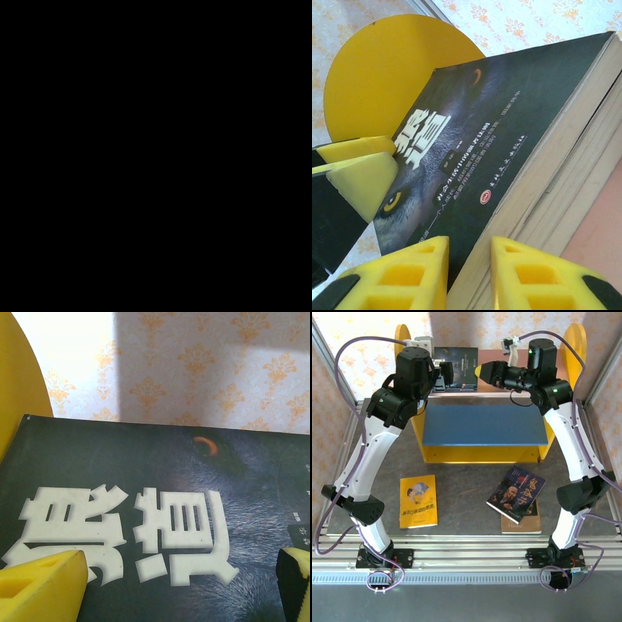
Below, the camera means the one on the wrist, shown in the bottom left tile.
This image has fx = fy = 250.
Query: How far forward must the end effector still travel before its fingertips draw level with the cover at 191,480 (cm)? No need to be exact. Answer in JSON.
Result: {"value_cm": 5}
